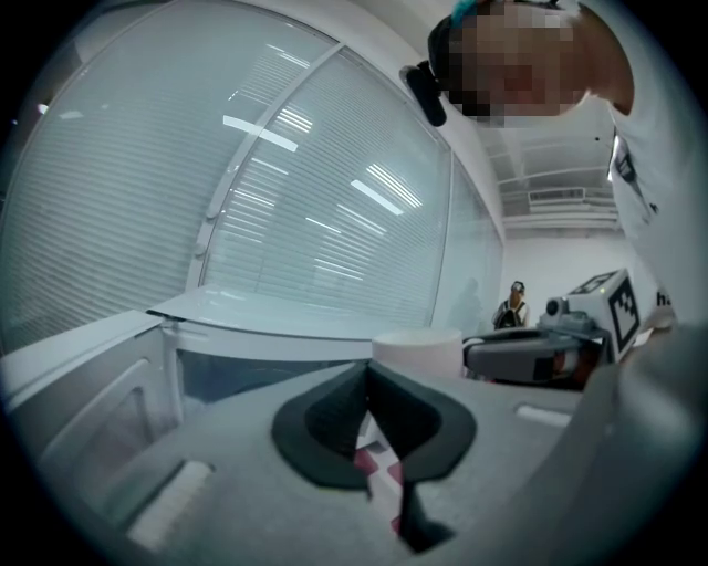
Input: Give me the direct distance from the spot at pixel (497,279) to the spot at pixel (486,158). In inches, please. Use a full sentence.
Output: A straight line from the spot at pixel (497,279) to the spot at pixel (486,158) would be 72.9 inches long.
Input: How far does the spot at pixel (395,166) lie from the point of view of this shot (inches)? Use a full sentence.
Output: The depth of the spot at pixel (395,166) is 29.3 inches.
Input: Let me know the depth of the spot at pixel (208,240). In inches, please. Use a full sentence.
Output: The distance between the camera and the spot at pixel (208,240) comes out to 14.1 inches.
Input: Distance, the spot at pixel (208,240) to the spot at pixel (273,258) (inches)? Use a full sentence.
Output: The distance separating the spot at pixel (208,240) and the spot at pixel (273,258) is roughly 7.6 inches.
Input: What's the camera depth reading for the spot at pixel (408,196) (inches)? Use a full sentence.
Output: The distance between the camera and the spot at pixel (408,196) comes out to 31.8 inches.
